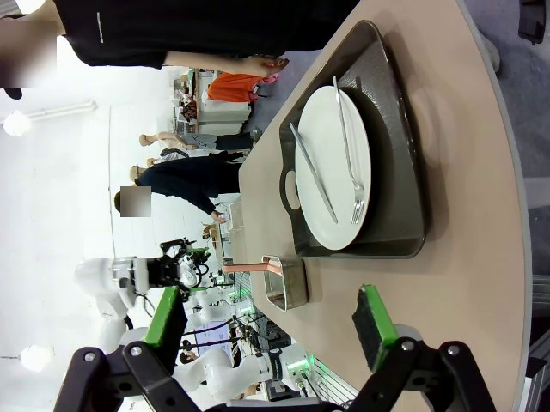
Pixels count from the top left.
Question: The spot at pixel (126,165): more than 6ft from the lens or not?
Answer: Yes.

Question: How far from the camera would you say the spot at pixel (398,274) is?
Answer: Close to 1.2ft.

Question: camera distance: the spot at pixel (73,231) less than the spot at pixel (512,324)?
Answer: No.

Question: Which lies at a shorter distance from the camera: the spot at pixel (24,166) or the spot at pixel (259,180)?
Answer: That would be the spot at pixel (259,180).

